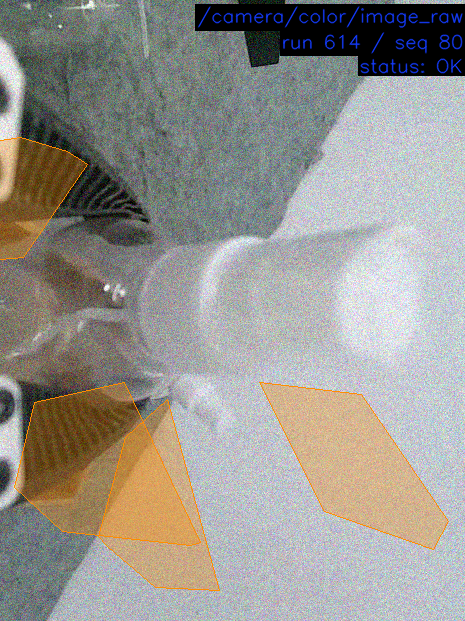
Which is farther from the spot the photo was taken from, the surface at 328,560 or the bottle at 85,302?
I think the surface at 328,560.
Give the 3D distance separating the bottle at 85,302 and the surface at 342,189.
Estimated: 48.1 cm.
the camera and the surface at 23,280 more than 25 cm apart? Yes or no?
No
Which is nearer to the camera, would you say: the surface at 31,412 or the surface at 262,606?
The surface at 31,412 is closest.
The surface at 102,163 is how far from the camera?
I'd say 9.9 cm.
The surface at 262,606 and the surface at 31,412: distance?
Approximately 37.5 cm.
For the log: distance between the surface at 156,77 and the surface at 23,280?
About 26.3 cm, straight-line.
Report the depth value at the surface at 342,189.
Depth: 52.2 cm.
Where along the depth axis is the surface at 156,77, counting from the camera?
Somewhere near 30.9 cm.
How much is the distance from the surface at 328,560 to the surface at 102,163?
Roughly 38.1 cm in a straight line.
